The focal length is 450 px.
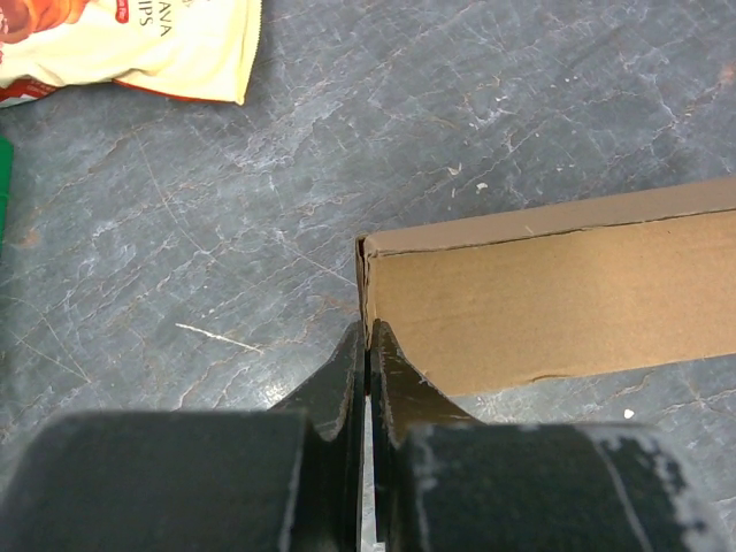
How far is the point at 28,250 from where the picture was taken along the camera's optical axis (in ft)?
1.119

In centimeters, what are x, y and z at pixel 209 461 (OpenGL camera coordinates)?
(-1.2, -1.3, -3.2)

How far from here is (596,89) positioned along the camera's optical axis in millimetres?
367

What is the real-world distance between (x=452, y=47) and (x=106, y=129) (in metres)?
0.287

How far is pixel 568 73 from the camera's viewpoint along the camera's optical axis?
1.209ft

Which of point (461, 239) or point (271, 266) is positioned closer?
point (461, 239)

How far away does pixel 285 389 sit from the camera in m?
0.331

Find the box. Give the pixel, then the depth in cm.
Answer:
(552, 299), 16.7 cm

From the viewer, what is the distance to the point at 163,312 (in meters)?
0.337

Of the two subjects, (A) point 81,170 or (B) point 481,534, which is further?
(A) point 81,170

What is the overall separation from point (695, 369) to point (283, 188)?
0.344 metres

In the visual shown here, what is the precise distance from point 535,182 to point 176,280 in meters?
0.288

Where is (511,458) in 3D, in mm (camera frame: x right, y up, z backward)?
(10, -13, -32)

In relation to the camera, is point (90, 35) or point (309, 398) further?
point (90, 35)

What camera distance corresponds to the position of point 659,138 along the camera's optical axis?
0.362m

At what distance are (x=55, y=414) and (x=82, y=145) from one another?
20.6 cm

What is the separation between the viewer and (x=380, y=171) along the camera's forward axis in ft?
1.162

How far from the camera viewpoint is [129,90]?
14.16 inches
